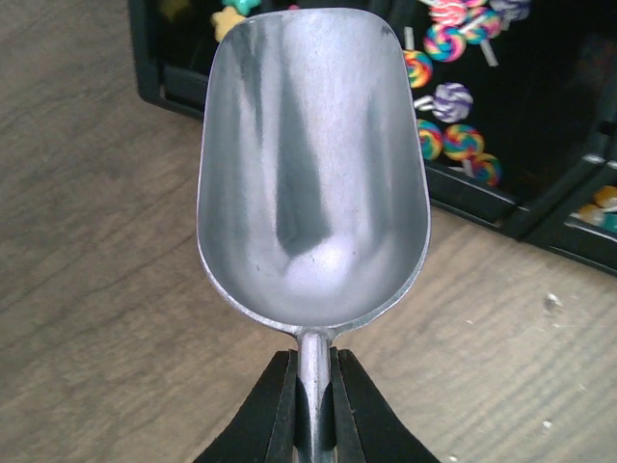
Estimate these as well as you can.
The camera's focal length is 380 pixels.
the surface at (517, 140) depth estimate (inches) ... 10.1
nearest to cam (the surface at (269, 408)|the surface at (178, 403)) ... surface at (269, 408)
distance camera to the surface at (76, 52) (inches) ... 9.9
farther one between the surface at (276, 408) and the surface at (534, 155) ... surface at (534, 155)
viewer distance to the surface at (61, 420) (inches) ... 9.6
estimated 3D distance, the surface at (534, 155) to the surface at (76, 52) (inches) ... 12.1
